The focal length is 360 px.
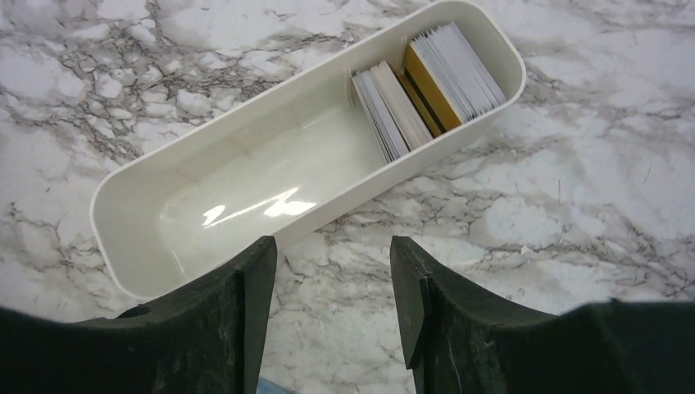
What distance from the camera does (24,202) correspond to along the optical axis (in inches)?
13.45

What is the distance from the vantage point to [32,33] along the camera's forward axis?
0.38 m

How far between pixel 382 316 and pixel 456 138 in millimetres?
162

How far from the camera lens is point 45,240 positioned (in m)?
0.33

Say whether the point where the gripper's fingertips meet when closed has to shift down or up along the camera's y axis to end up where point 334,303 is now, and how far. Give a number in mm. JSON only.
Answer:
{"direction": "down", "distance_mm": 73}

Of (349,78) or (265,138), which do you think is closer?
(349,78)

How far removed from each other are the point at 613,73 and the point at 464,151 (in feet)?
0.56

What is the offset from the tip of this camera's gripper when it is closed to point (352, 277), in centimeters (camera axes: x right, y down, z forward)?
(0.8, 5.0, 16.7)

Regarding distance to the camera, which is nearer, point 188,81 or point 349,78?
point 349,78

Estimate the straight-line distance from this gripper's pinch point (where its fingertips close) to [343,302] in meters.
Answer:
0.18

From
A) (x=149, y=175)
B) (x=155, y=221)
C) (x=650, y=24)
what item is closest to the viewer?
(x=149, y=175)

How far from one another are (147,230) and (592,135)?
0.42 meters

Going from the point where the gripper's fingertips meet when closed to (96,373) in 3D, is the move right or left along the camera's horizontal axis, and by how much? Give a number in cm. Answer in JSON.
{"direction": "left", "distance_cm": 2.8}

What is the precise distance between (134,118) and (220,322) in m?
0.35

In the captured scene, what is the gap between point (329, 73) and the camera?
287 millimetres

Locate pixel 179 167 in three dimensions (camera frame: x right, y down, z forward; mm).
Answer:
(-142, -26, 295)

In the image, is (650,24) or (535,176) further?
(650,24)

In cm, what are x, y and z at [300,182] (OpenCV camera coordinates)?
(-4.6, -1.6, 33.1)

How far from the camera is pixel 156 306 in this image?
3.05 inches

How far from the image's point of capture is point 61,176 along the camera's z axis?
1.134 ft

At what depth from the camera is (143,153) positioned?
1.139 ft

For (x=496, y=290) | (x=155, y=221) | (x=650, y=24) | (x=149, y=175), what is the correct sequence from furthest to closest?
(x=650, y=24) > (x=155, y=221) > (x=496, y=290) > (x=149, y=175)

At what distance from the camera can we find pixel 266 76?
1.177 ft

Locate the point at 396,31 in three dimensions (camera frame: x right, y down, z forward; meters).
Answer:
(0.037, -0.134, 0.283)

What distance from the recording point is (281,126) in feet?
1.06

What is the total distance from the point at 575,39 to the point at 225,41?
1.173 feet

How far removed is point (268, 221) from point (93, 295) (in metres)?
0.17
